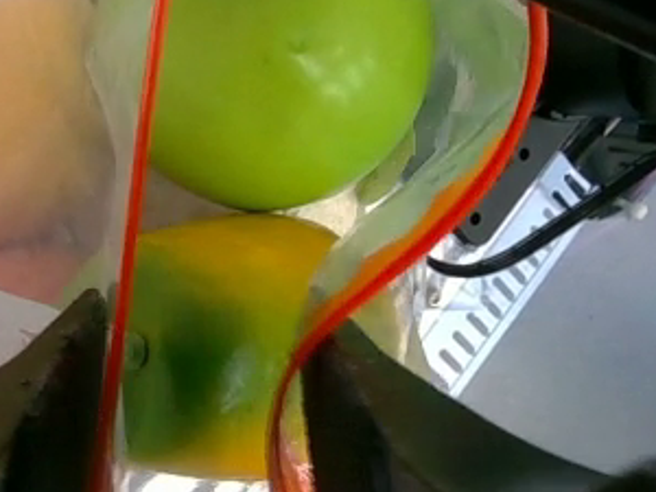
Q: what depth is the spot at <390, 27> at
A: 0.198 metres or so.
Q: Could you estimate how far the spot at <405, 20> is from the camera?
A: It's roughly 0.201 metres from the lens.
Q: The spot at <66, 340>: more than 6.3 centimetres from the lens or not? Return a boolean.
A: True
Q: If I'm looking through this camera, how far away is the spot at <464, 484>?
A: Somewhere near 0.071 metres.
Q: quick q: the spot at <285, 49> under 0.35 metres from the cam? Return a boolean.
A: True
